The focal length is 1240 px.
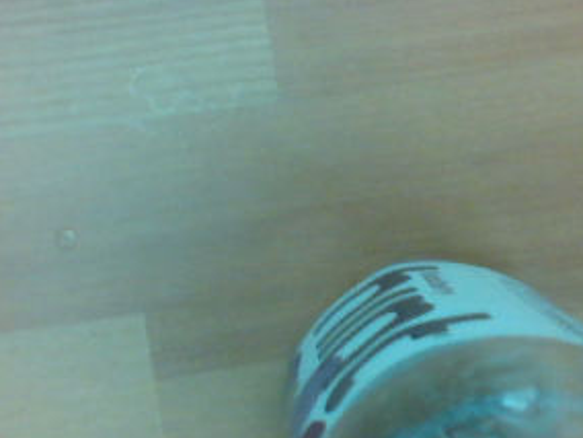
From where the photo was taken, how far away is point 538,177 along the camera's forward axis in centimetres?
29.1

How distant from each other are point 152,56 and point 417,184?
0.07 meters

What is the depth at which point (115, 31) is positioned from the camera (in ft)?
0.93

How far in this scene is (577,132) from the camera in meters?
0.29

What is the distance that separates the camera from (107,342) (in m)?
0.29

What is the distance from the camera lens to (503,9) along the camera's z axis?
287 millimetres

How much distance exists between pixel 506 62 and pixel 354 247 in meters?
0.06

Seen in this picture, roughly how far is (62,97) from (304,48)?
2.24 inches

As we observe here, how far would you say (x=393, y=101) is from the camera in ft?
0.95

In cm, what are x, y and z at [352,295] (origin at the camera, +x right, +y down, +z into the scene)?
(1.3, 1.6, 26.0)

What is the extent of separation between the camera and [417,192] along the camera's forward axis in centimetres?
29.0

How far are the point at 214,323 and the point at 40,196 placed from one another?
0.164 feet

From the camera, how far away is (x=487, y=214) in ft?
0.96

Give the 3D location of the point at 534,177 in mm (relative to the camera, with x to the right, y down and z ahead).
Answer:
(57, -10, 291)

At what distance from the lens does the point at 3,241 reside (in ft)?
0.95

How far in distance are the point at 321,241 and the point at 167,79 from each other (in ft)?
0.17

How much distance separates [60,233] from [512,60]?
112 millimetres

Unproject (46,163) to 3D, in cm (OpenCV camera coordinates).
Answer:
(-5.7, -1.3, 28.7)
